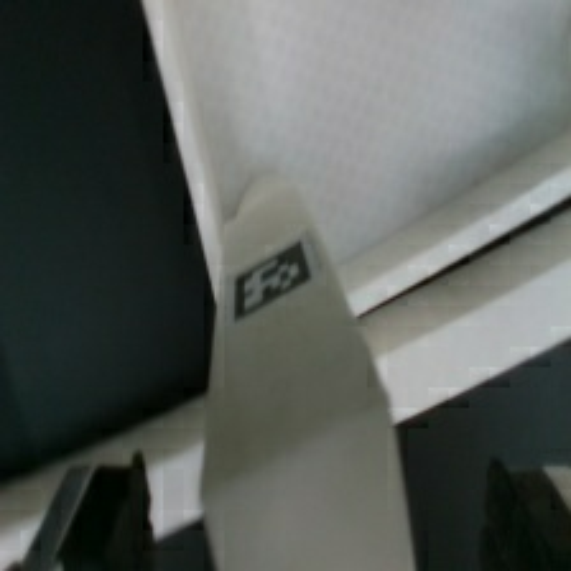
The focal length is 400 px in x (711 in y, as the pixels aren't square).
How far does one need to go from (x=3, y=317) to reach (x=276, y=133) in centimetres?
13.8

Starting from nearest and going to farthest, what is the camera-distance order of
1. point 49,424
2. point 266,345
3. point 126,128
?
point 266,345, point 126,128, point 49,424

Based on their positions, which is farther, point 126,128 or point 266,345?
point 126,128

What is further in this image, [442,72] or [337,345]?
[442,72]

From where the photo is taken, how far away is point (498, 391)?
22.0 cm

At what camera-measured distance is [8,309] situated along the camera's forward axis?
0.626ft

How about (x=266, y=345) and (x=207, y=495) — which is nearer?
(x=207, y=495)

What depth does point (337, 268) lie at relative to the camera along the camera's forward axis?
0.647 ft

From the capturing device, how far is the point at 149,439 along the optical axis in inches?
7.76

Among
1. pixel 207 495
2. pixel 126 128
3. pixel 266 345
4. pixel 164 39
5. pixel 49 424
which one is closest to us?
pixel 207 495

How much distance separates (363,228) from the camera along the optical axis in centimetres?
19.5

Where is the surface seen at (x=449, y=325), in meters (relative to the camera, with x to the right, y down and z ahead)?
(0.071, 0.011, 0.180)

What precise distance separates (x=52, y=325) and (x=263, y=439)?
0.159m

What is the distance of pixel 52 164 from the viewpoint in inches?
7.14

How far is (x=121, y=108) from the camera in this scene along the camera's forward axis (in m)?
0.180

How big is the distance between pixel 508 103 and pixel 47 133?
211 millimetres

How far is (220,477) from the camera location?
75mm

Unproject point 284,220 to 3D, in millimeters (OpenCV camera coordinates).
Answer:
(-2, -11, 134)

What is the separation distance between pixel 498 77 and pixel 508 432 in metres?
0.110

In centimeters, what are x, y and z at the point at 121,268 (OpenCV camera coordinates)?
(-8.0, -0.3, 19.2)

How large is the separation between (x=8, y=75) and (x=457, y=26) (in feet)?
0.650

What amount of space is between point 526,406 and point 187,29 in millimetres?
207

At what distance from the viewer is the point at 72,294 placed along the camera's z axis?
0.630ft
